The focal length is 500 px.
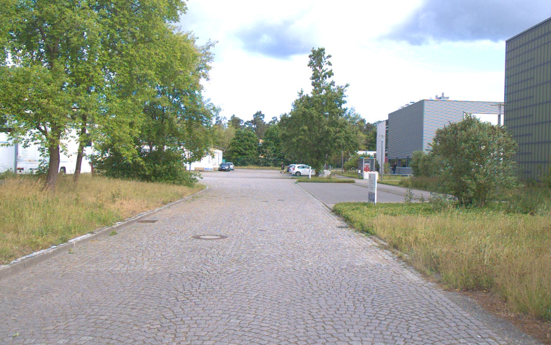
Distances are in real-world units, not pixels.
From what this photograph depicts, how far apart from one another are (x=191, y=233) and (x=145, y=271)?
417 centimetres

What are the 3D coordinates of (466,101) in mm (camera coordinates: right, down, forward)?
(21567, -7686, 56546)

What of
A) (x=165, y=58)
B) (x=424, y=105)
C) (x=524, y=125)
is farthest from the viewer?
(x=424, y=105)

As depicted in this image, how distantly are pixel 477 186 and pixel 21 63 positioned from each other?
15472 mm

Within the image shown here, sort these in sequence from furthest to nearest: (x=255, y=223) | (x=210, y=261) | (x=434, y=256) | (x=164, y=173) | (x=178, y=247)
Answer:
(x=164, y=173), (x=255, y=223), (x=178, y=247), (x=210, y=261), (x=434, y=256)

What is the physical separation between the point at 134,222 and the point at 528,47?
99.1ft

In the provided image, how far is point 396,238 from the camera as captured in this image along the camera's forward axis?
33.8ft

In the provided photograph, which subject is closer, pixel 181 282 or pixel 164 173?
pixel 181 282

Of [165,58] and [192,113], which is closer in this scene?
[165,58]

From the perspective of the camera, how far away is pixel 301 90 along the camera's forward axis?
55358mm

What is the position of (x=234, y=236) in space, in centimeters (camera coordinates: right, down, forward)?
(-92, 136, 1133)

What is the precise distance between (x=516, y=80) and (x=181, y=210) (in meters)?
27.6

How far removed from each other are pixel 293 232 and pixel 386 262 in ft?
13.1

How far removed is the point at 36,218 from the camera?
9.71 metres

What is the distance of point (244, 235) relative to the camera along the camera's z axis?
445 inches

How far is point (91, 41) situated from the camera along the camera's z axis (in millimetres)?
16475

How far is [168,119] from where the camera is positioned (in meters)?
25.0

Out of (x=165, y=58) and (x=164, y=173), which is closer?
(x=165, y=58)

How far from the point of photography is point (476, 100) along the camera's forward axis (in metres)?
56.6

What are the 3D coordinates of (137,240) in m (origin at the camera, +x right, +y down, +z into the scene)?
(-2.85, 1.34, 10.46)

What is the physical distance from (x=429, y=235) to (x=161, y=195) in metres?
12.8

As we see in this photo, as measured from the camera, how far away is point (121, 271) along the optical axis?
7.45 metres

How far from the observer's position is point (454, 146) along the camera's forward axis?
1796cm
